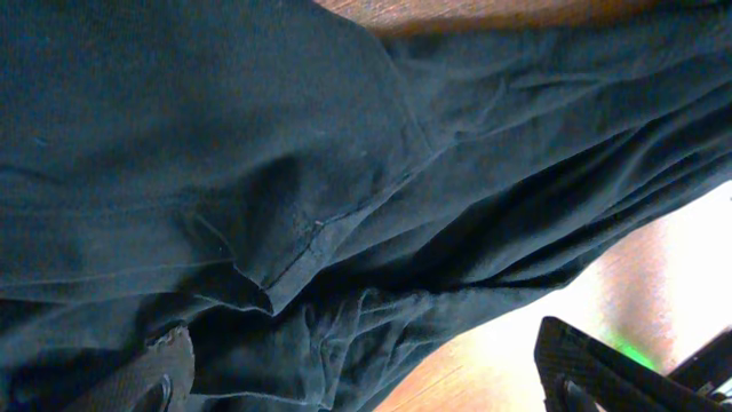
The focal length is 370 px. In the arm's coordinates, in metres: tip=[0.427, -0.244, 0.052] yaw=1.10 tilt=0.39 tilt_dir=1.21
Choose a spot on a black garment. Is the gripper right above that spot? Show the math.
Black garment: pixel (311, 188)
Going straight down, the gripper lands at: (320, 258)
Error right in the picture ≈ 0.001 m
Error up in the picture ≈ 0.022 m
Picture right, in the arm's axes = (cos(yaw), sin(yaw)) = (cos(1.10), sin(1.10)) = (0.454, 0.891)
Picture up, in the arm's axes = (-sin(yaw), cos(yaw)) = (-0.891, 0.454)
Move = error right × picture right + error up × picture up = 0.001 × (0.454, 0.891) + 0.022 × (-0.891, 0.454) = (-0.019, 0.011) m
Target = tip + move = (0.427, -0.244) + (-0.019, 0.011) = (0.408, -0.233) m
Length of the move = √((-0.019)² + 0.011²) = 0.022 m
Lined up (within 0.02 m)? 0.022 ≥ 0.02, so no
